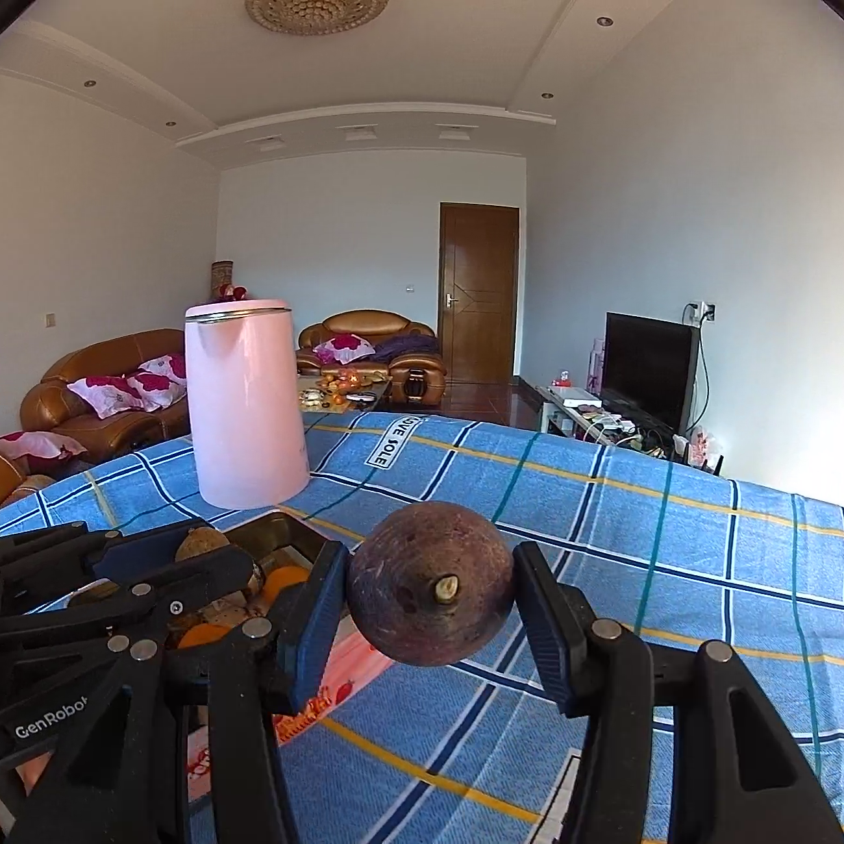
width of the larger dark purple round fruit	46 mm
the larger dark purple round fruit or the blue checked cloth farther away	the blue checked cloth
the larger dark purple round fruit at x=432, y=583 to the blue checked cloth at x=651, y=520 dist	316 mm
